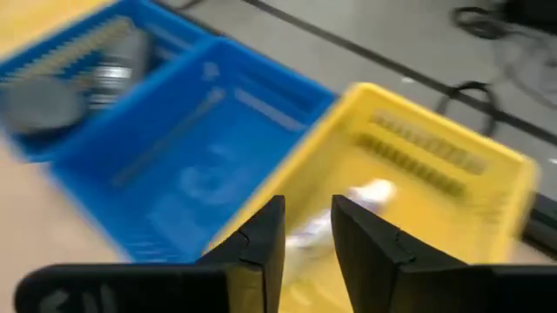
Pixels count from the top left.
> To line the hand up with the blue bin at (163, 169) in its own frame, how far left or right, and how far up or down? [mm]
left: 106, down: 33
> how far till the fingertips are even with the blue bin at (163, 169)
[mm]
114
